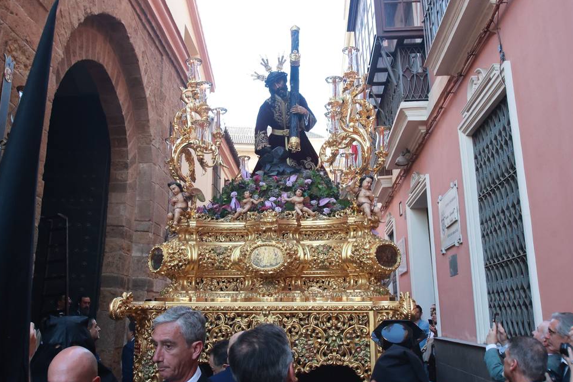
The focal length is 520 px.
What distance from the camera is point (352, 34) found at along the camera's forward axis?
578 inches

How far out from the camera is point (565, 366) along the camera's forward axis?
2636mm

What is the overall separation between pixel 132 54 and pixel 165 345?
5.22 meters

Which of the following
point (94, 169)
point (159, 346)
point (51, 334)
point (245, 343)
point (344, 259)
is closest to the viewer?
point (245, 343)

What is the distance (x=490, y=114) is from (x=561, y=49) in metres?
1.78

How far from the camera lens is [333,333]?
10.9ft

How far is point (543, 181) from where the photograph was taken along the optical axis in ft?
13.2

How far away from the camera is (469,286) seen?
19.7 feet

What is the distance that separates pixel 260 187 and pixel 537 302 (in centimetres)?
238

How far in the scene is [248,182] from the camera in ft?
13.7

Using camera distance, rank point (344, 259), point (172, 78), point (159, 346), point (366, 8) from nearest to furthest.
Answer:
point (159, 346) < point (344, 259) < point (172, 78) < point (366, 8)

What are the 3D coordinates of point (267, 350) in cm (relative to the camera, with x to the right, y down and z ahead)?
(-6, 55, 183)

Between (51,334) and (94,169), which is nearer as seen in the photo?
(51,334)

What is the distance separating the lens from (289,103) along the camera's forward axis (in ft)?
16.3

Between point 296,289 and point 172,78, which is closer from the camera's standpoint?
point 296,289

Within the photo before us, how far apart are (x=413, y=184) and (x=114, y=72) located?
5280mm

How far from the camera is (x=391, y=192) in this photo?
11840 millimetres

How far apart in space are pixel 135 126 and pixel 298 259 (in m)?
4.57

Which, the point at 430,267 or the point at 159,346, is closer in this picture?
the point at 159,346

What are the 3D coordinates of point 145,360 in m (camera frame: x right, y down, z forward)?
(-0.90, 1.08, 3.37)

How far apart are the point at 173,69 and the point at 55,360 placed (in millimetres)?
7067

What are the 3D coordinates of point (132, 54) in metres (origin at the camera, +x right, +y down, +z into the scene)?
(-1.98, -1.75, 6.69)

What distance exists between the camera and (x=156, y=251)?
12.2 ft
